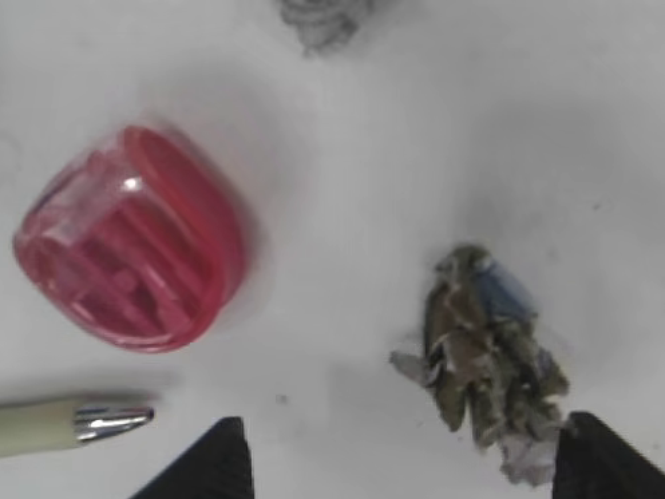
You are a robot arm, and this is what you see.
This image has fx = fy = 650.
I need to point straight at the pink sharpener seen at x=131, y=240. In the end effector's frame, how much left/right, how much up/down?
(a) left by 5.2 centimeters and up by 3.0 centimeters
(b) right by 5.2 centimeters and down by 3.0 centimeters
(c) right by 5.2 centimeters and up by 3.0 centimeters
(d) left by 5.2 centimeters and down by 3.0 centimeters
(a)
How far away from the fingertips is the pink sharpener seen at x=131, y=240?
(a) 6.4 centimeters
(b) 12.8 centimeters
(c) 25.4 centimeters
(a)
